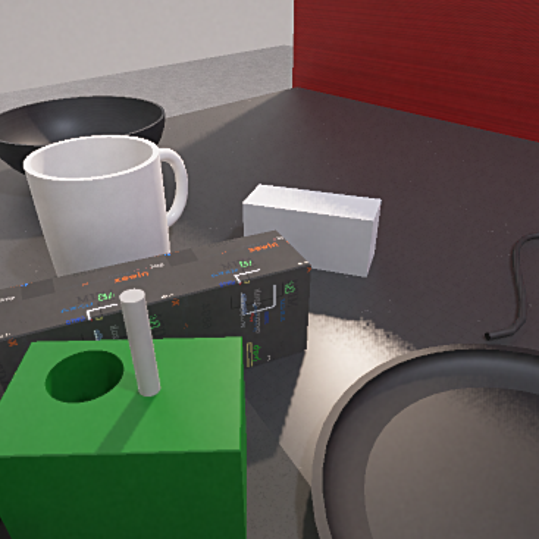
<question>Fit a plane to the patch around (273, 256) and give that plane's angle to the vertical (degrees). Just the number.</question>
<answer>90</answer>
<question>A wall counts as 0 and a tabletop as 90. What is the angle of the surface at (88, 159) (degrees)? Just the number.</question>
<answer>0</answer>
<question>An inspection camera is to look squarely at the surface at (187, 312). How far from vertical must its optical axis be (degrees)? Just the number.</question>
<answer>90</answer>
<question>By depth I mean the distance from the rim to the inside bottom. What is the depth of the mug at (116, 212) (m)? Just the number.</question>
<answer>0.085</answer>
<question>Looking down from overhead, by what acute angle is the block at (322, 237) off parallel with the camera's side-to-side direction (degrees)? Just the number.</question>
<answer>18</answer>
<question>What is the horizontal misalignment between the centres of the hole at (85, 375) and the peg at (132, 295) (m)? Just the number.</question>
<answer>0.029</answer>
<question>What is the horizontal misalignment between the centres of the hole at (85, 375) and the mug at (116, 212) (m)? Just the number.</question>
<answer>0.190</answer>
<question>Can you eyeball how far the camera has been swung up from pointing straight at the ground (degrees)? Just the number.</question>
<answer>58</answer>
